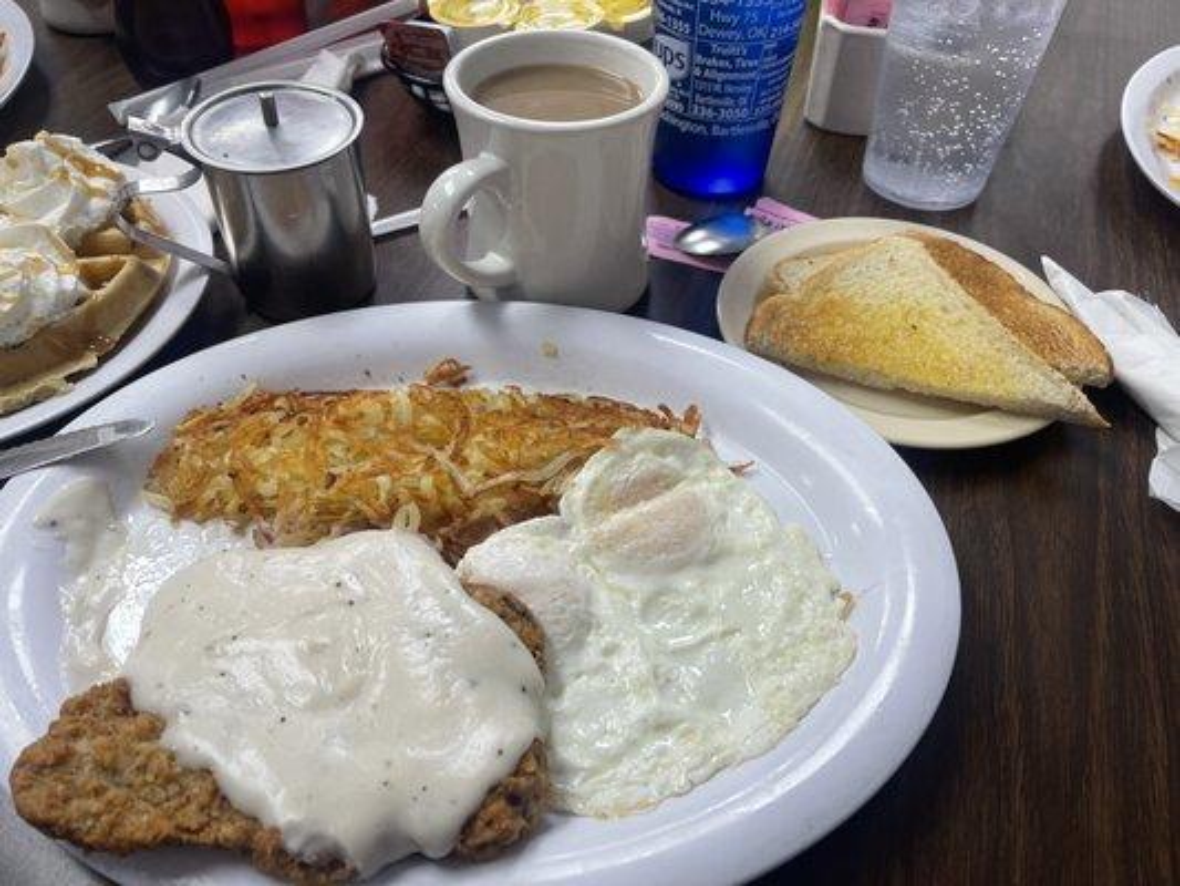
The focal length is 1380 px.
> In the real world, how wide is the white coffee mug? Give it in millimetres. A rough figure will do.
96 mm
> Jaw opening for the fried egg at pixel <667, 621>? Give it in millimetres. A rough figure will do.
116 mm
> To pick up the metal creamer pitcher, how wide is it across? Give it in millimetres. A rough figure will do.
77 mm
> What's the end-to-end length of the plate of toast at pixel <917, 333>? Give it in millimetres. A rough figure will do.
145 mm
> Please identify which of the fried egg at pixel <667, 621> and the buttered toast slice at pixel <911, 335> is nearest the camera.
the fried egg
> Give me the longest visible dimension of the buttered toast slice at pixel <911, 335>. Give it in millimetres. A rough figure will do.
133 mm
